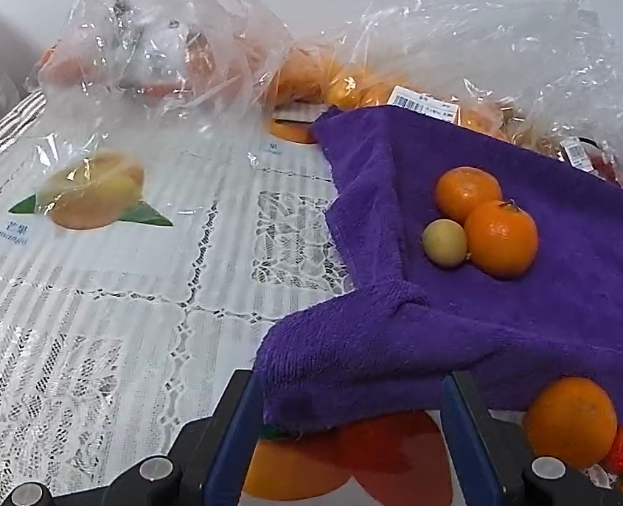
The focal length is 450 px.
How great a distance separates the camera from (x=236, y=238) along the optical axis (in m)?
0.22

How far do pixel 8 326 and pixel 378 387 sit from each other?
0.484ft

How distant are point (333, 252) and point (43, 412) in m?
0.15

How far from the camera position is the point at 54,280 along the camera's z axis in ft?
0.57

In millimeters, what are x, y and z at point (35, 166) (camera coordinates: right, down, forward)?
(-165, -52, 230)

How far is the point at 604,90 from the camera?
368 mm

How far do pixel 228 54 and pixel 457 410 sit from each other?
276 millimetres

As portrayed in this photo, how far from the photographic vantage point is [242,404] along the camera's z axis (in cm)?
9.9

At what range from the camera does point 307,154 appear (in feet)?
1.00

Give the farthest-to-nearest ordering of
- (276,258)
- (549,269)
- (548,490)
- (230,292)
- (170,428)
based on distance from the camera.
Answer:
(549,269), (276,258), (230,292), (170,428), (548,490)

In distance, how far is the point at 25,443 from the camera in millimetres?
119

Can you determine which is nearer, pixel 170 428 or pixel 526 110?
pixel 170 428

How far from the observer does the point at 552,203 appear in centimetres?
32.1

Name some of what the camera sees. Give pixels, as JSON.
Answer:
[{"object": "fruit-print lace tablecloth", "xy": [27, 344]}]

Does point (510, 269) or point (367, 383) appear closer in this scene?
point (367, 383)

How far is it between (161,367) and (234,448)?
0.261 ft

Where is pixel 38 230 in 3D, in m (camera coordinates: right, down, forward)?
(-0.135, -0.012, 0.194)

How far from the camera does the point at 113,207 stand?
0.720 feet
